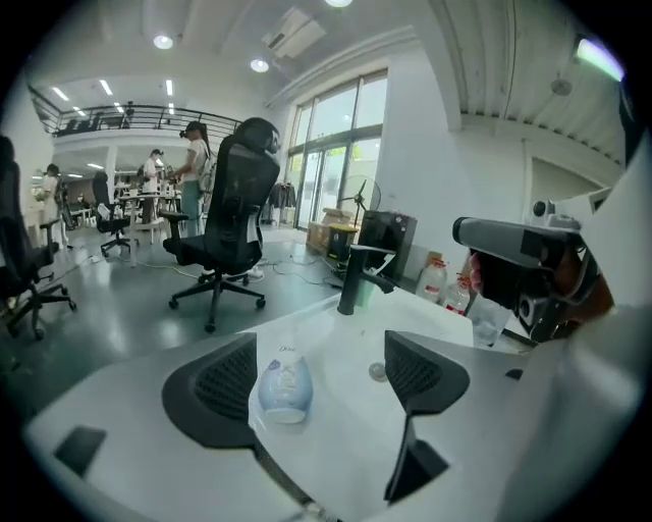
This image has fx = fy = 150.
Operator: Depth to the spot at x=423, y=157, please. Reply in plain English.
Robot: That's 1.97 m.
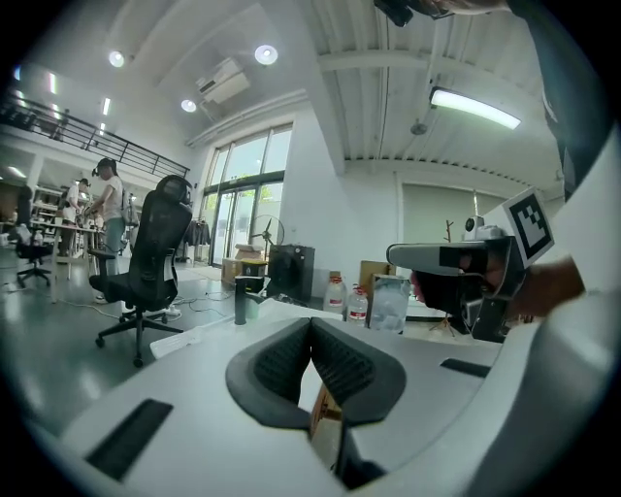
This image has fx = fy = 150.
Operator: Depth to the faucet at x=241, y=299, please. Reply in plain English.
Robot: That's 0.51 m.
